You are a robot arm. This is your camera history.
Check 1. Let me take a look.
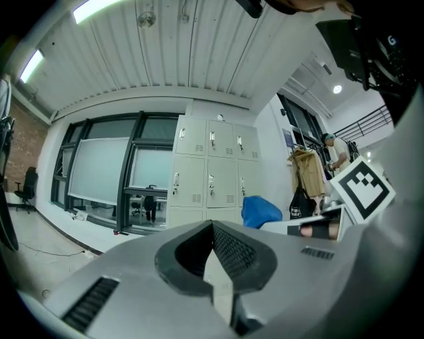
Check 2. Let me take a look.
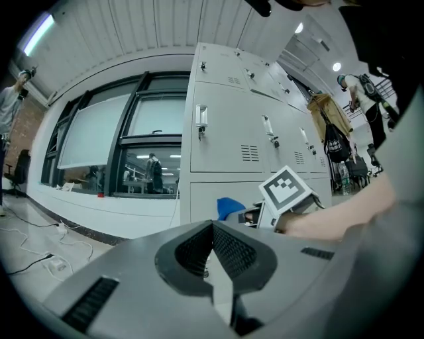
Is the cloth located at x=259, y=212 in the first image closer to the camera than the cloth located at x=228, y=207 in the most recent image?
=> yes
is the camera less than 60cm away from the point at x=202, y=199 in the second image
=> yes
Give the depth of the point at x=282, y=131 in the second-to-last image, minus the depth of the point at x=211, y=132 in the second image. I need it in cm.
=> 153.3cm
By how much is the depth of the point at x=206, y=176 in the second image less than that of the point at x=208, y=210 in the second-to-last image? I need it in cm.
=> 49.3cm
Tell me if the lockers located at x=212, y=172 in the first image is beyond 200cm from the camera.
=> no
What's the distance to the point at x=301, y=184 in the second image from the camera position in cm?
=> 12.1cm
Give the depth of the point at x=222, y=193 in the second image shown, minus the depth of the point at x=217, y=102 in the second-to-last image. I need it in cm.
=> -138.1cm
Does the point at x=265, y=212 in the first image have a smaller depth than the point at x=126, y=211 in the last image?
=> yes
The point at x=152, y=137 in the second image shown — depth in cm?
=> 102.6cm
